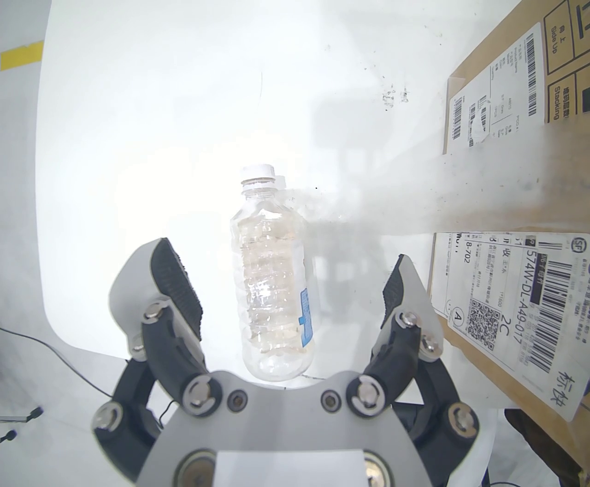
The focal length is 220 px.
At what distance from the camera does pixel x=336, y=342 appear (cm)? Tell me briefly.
From the viewpoint of this photo, pixel x=336, y=342 is 23.8 cm away.

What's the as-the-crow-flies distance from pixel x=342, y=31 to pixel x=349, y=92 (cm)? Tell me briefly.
As the crow flies, pixel x=342, y=31 to pixel x=349, y=92 is 5.9 cm.

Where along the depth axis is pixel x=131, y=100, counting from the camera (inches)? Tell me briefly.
Pixel x=131, y=100 is at a depth of 8.9 in.

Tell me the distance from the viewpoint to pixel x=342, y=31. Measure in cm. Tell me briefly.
Looking through the camera, pixel x=342, y=31 is about 19.6 cm away.

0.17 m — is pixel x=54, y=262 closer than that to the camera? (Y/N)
N

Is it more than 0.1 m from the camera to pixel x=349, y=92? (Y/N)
Y

